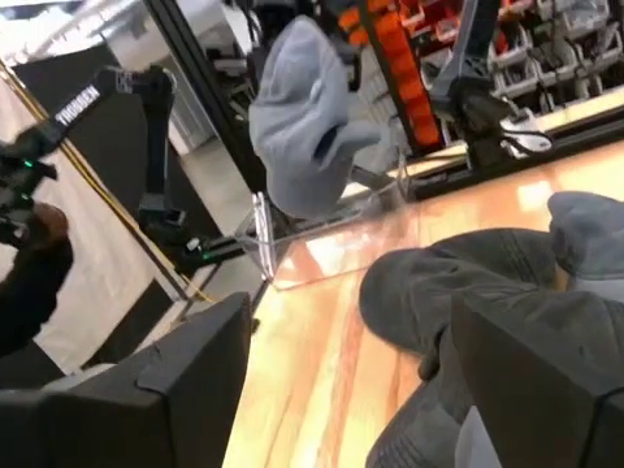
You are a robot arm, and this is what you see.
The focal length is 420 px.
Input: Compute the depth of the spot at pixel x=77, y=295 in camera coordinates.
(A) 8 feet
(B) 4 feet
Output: A
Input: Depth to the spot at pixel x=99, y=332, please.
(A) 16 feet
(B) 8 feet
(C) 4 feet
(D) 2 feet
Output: B
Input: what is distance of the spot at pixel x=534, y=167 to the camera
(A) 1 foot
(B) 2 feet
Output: B
